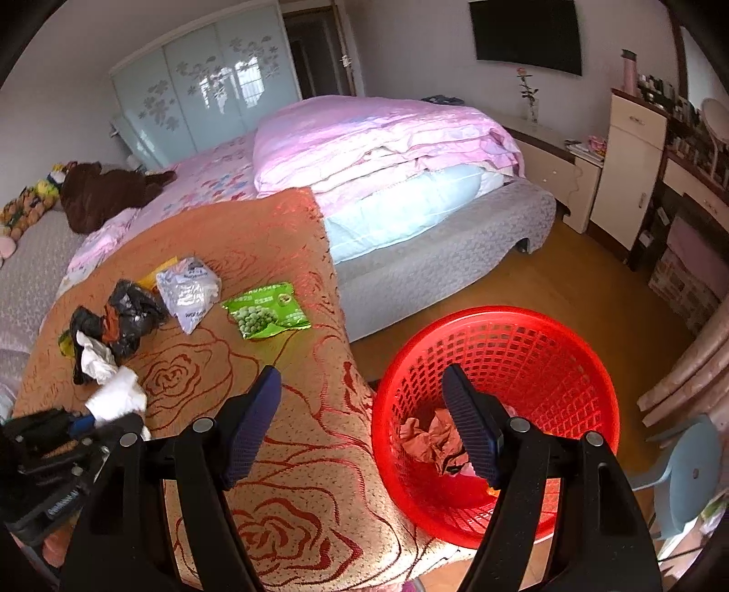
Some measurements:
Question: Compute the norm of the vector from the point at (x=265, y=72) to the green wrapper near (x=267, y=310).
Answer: Straight line: 3.693 m.

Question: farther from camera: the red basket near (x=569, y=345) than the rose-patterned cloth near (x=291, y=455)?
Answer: Yep

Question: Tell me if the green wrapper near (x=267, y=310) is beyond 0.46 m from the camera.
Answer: Nope

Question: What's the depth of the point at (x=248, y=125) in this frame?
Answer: 2.785 m, roughly.

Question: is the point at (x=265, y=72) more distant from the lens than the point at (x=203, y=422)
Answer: Yep

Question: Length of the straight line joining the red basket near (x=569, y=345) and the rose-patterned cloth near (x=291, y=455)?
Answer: Close to 0.239 m.

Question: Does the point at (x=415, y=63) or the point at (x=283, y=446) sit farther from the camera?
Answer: That's the point at (x=415, y=63).

